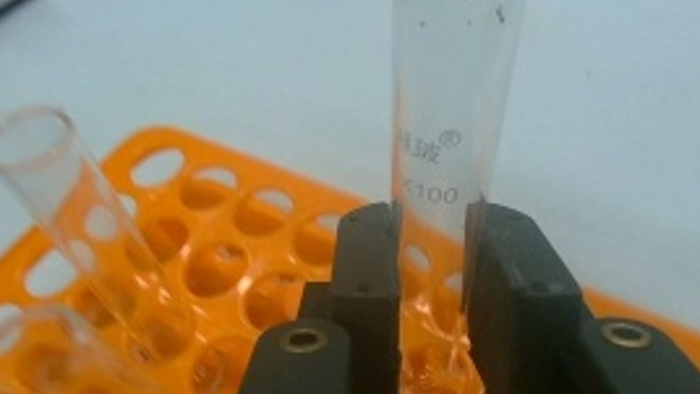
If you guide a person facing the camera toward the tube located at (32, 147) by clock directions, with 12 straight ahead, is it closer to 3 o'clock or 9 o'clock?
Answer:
3 o'clock
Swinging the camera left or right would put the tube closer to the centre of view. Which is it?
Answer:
Left
